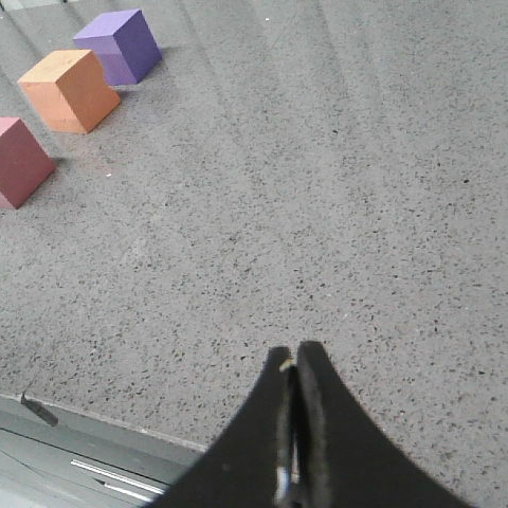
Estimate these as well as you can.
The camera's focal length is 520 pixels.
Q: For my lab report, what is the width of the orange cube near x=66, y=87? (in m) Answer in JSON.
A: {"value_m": 0.083}
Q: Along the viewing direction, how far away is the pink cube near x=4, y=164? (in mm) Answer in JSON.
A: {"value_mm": 466}
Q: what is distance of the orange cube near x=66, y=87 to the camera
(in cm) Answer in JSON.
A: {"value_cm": 52.0}
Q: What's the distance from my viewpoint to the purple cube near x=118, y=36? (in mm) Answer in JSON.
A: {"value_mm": 569}
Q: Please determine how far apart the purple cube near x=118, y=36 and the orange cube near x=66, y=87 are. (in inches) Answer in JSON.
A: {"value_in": 3.6}
